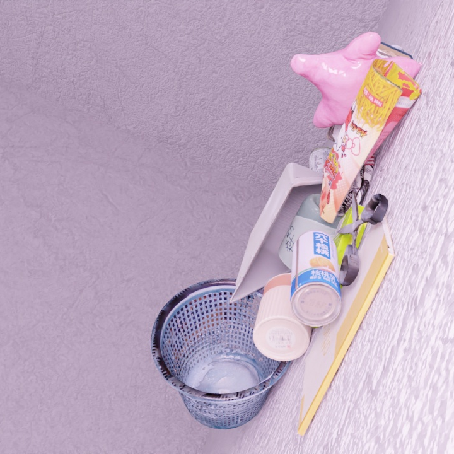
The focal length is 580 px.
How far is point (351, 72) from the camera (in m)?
0.803
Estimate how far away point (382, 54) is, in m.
0.902
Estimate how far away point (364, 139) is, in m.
0.745
